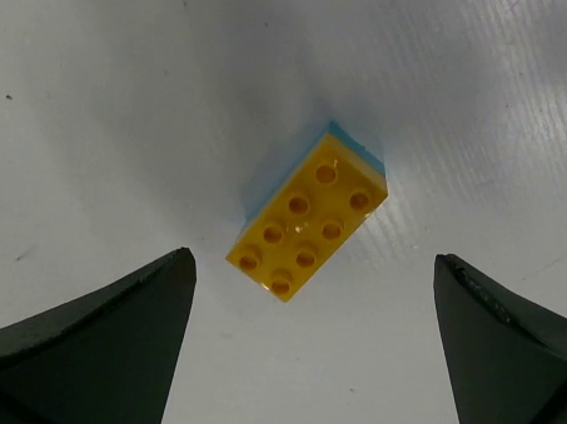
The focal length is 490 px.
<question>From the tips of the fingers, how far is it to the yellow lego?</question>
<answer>0.041 m</answer>
